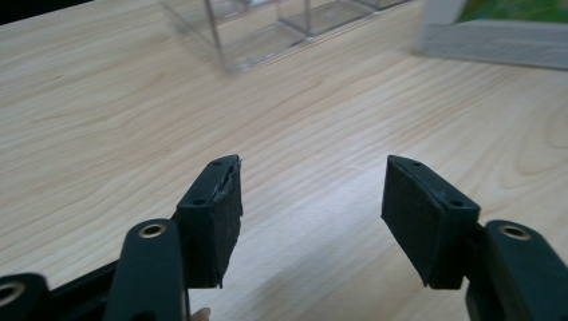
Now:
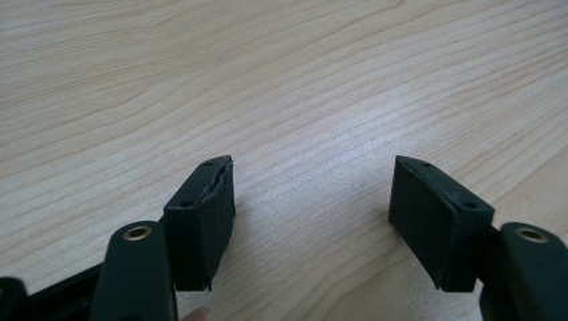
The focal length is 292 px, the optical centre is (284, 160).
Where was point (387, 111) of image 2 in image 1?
[304, 177]
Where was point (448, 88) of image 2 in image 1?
[356, 151]
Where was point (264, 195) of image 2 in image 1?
hidden
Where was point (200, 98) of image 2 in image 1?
[149, 185]
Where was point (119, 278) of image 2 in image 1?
on the gripper
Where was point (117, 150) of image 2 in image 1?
[75, 240]
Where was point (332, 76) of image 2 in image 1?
[260, 153]
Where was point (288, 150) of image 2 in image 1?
hidden
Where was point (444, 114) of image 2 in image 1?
[351, 173]
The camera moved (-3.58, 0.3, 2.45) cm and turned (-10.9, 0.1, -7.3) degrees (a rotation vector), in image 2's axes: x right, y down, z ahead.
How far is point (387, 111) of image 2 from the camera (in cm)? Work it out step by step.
In image 1: (304, 177)
Lens distortion: small
Corrected for the turn = (304, 177) rotated by (10.9, -0.1, 7.3) degrees = (305, 124)
Disparity in x = 305 - 387 = -82 px
Pixels from centre = 305 - 284 = 21 px
Depth = (focal length * move right - pixels from centre * move ahead) / disparity = (292 * (-3.58) - 21 * 2.45) / (-82) = (-1045.36 - 51.45) / (-82) = -1096.81 / (-82) = 13.4 cm
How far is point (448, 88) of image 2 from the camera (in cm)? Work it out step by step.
In image 1: (356, 151)
Lens distortion: small
Corrected for the turn = (356, 151) rotated by (10.9, -0.1, 7.3) degrees = (361, 104)
Disparity in x = 361 - 448 = -87 px
Pixels from centre = 361 - 284 = 77 px
Depth = (focal length * move right - pixels from centre * move ahead) / disparity = (292 * (-3.58) - 77 * 2.45) / (-87) = (-1045.36 - 188.65) / (-87) = -1234.01 / (-87) = 14.2 cm
